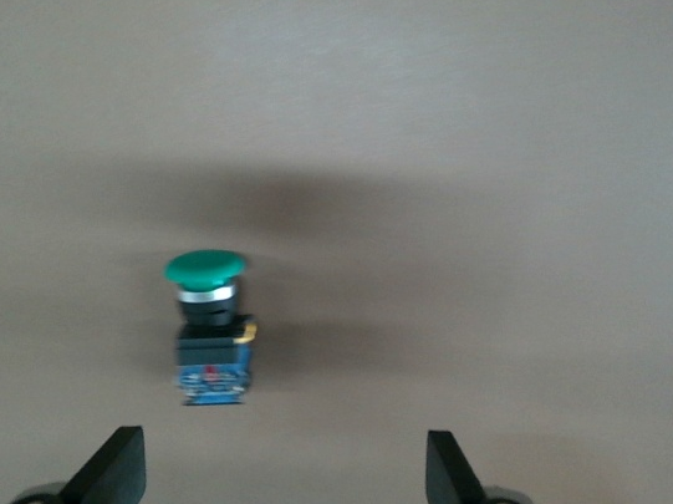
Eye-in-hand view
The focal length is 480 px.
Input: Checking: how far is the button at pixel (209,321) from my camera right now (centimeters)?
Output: Roughly 23.7 cm
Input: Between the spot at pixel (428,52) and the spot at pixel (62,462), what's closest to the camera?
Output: The spot at pixel (428,52)
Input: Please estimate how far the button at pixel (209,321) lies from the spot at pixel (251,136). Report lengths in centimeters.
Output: Roughly 9.6 cm
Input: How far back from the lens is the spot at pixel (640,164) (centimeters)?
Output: Roughly 25.9 cm
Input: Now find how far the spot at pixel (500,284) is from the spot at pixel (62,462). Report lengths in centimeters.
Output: Roughly 28.3 cm
